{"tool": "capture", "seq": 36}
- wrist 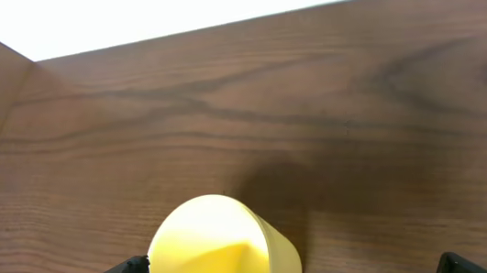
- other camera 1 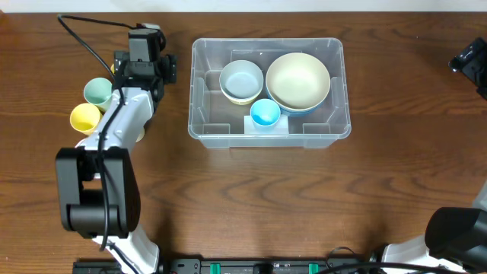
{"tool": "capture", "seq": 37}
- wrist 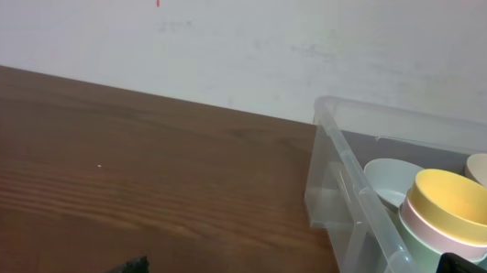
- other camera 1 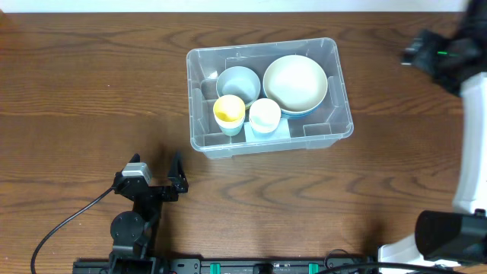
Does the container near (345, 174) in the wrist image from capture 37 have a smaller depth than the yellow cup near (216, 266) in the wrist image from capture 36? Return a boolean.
False
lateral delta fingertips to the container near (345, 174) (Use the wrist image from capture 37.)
Right by 4.8 cm
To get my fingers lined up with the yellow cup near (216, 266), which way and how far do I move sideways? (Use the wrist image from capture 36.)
Left by 4.7 cm
